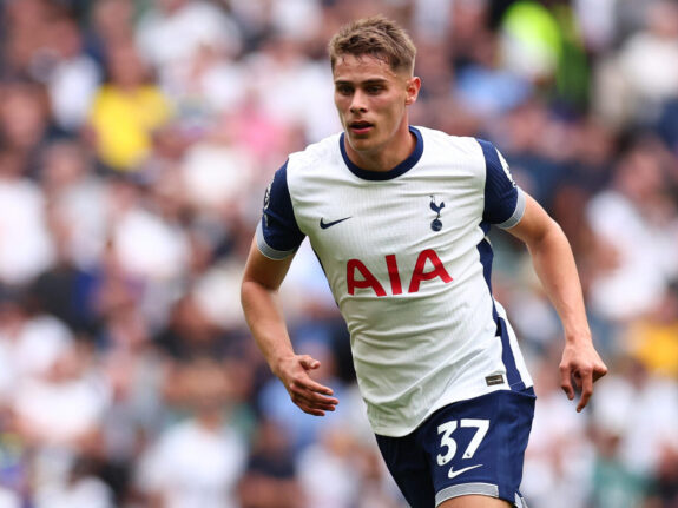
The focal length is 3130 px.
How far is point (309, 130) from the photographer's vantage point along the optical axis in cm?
3058

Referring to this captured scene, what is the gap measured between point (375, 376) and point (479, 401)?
61cm

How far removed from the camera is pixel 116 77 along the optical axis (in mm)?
31968

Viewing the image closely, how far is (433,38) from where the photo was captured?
108ft

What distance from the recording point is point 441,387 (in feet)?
44.5

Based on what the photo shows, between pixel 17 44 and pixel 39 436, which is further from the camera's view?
pixel 17 44

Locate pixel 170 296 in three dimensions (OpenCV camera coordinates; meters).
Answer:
(-1.51, 0.38, 27.96)

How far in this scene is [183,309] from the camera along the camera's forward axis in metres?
27.1

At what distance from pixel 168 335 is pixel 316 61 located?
5.61 meters

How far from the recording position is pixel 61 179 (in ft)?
96.0

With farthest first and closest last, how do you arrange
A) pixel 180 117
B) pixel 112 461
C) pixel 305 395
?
pixel 180 117 → pixel 112 461 → pixel 305 395

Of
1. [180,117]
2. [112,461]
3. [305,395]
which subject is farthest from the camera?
[180,117]

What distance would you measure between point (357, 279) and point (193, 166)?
1625 cm

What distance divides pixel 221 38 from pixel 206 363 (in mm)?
7256

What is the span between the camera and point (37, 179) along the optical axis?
2955 centimetres

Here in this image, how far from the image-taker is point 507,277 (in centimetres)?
2813

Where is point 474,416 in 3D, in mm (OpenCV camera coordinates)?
(582, 699, 13426)

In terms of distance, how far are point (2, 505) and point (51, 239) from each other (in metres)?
4.35

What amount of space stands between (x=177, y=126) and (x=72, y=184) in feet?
7.08

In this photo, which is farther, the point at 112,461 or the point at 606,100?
the point at 606,100

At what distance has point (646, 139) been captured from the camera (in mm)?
31231

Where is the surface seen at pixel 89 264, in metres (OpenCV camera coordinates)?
(-2.26, 0.10, 28.26)

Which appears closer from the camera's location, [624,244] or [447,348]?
[447,348]
